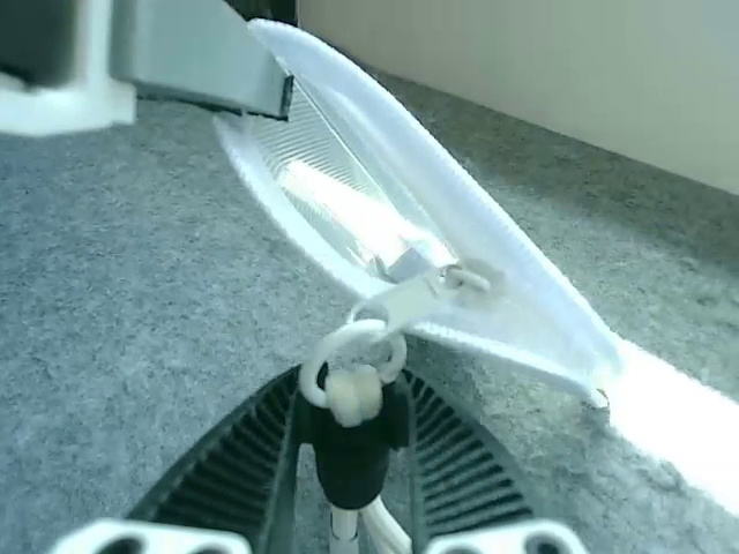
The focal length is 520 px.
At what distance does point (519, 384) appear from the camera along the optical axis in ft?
0.908

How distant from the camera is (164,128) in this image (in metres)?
0.506

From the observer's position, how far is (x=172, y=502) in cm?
7.9

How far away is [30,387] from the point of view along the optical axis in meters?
0.282

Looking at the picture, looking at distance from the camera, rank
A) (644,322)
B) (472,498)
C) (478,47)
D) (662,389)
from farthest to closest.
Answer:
(478,47) > (644,322) > (662,389) > (472,498)

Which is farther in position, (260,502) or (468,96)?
(468,96)

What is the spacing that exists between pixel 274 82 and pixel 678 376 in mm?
256

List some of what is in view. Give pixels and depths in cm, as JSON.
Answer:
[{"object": "metal slider", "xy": [445, 278], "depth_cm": 13.0}]

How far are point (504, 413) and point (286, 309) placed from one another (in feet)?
0.464

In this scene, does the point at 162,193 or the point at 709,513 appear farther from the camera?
the point at 162,193

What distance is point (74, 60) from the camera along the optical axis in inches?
3.09

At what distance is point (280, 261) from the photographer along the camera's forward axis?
1.158 feet

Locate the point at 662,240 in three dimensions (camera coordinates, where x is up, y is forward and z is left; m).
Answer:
(0.026, 0.365, -0.195)

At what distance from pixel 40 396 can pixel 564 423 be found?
0.272 metres

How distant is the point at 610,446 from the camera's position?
249 millimetres

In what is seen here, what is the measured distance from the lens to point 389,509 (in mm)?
219

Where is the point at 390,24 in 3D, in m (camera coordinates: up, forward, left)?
(0.281, 0.581, -0.009)

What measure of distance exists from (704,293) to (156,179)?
415 millimetres
